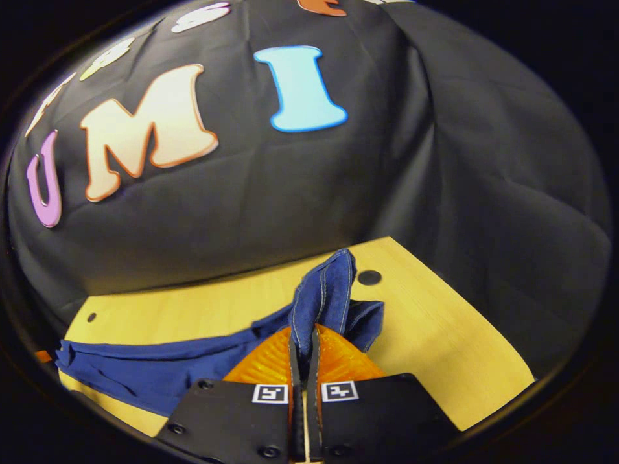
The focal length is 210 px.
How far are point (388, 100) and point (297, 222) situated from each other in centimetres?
47.6

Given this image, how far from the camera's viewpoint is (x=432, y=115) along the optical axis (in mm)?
550

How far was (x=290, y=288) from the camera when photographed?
451mm

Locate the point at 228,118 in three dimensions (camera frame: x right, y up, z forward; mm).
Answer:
(-166, 284, 376)

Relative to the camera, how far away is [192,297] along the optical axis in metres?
0.433

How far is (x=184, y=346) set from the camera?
0.898 feet

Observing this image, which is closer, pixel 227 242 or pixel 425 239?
pixel 227 242

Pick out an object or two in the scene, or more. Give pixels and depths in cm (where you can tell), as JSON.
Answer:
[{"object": "waist", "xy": [326, 290]}, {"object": "legs", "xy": [161, 367], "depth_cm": 21.8}]

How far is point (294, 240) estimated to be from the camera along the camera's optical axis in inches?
21.15

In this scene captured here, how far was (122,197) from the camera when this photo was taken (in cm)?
35.6

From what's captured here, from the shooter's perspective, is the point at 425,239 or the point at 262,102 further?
the point at 425,239

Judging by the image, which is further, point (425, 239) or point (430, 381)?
point (425, 239)

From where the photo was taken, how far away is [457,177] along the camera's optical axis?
596mm

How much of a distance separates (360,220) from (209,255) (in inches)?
16.28

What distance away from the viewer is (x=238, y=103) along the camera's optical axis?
36.9cm

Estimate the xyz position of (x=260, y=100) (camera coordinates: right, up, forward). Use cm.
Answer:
(-9.9, 33.6, 38.0)

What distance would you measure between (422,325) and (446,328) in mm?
45

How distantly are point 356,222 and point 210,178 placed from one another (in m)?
0.392
